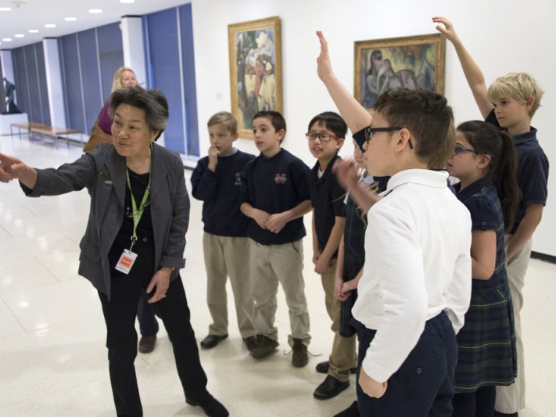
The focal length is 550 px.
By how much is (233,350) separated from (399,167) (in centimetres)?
241

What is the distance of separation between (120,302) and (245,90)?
7181 millimetres

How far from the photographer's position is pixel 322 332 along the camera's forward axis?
153 inches

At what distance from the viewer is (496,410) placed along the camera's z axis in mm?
2761

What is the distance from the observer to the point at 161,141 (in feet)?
44.3

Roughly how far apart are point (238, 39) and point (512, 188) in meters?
7.51

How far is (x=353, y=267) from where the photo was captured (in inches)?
96.9

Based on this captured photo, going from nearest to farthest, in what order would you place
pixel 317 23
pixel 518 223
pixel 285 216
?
pixel 518 223, pixel 285 216, pixel 317 23

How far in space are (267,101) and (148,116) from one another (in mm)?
6457

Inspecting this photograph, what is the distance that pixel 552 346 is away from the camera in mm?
3669

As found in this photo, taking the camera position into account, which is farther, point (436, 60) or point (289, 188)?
point (436, 60)

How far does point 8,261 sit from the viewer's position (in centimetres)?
565

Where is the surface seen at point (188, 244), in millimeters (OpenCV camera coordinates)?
(-1020, 408, 6266)

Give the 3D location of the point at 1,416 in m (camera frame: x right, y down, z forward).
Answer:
(-1.48, 1.11, 2.93)

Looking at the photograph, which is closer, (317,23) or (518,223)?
(518,223)

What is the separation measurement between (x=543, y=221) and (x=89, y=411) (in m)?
4.54

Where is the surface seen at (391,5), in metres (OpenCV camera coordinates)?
(1.33, -2.39, 6.56)

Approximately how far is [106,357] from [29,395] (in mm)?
546

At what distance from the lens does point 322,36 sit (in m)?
2.54

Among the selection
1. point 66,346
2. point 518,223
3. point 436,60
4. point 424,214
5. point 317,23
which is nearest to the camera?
point 424,214

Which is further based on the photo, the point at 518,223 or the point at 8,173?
the point at 518,223

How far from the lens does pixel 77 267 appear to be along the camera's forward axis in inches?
213

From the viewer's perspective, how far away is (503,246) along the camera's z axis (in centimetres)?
219
